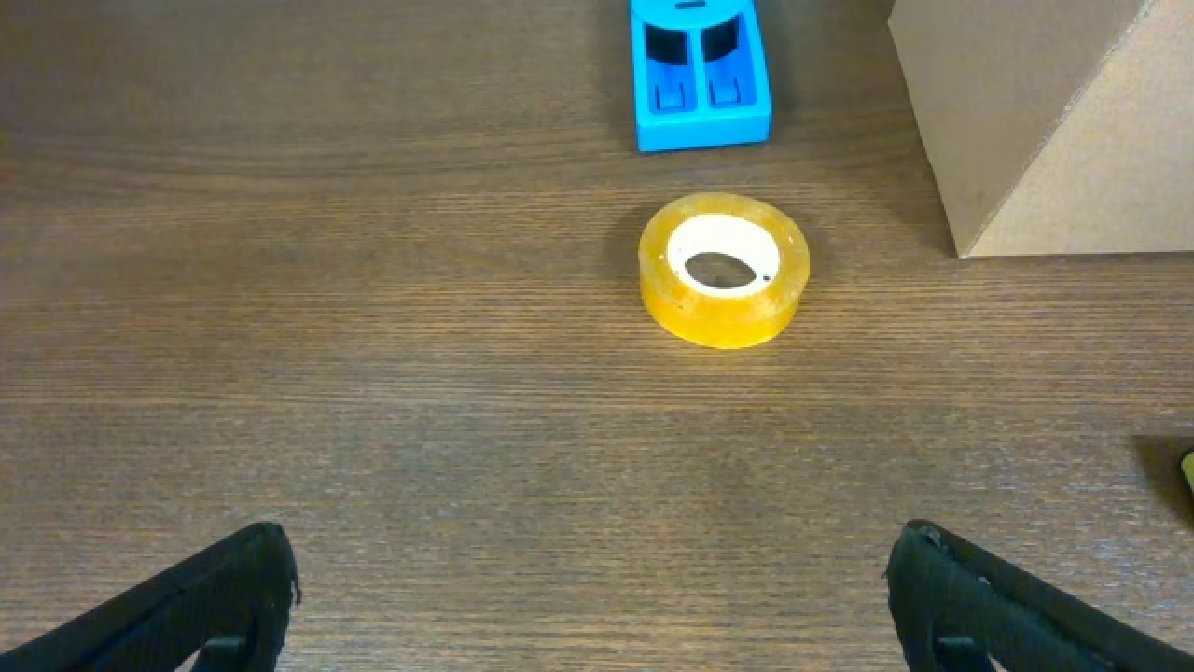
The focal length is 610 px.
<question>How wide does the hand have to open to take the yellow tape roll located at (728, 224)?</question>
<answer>5.5 cm</answer>
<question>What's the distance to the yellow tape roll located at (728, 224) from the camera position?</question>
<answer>21.1 cm</answer>
